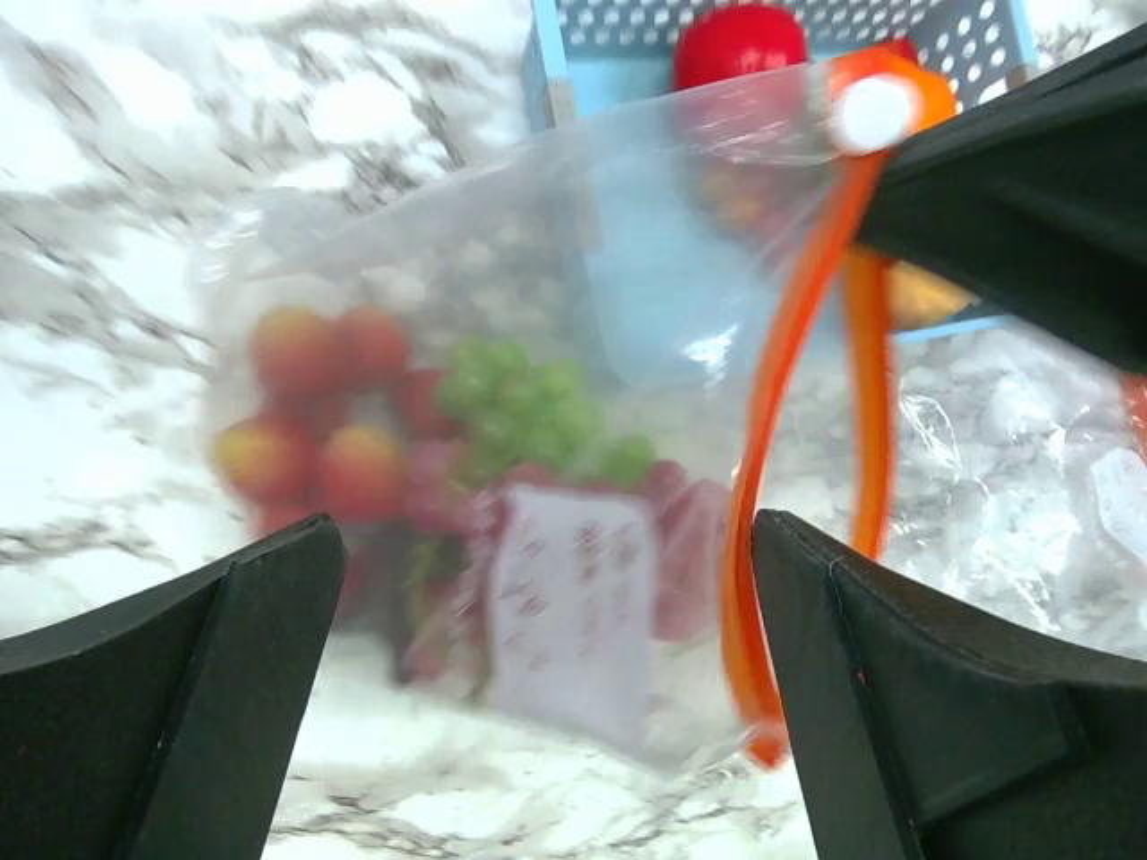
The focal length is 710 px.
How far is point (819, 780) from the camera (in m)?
0.112
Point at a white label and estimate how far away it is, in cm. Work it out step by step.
Position in the image: (1117, 473)
Opposite edges: (1119, 450), (1119, 543)
Apparent size = 543 - 450 = 93 px
Real size: about 6.8 cm
Depth = focal length * real size / apparent size = 710 * 6.8 / 93 = 51.9 cm
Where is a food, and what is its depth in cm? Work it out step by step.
Position in the image: (264, 455)
Opposite edges: (214, 459), (314, 459)
Apparent size = 314 - 214 = 100 px
Real size: about 5.0 cm
Depth = focal length * real size / apparent size = 710 * 5.0 / 100 = 35.5 cm
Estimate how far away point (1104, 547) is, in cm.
50.0
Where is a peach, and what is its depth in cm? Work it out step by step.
Position in the image: (312, 353)
Opposite edges: (291, 307), (303, 396)
Apparent size = sqrt((303 - 291)^2 + (396 - 307)^2) = 90 px
Real size: about 4.5 cm
Depth = focal length * real size / apparent size = 710 * 4.5 / 90 = 35.5 cm
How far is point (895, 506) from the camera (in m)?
0.449
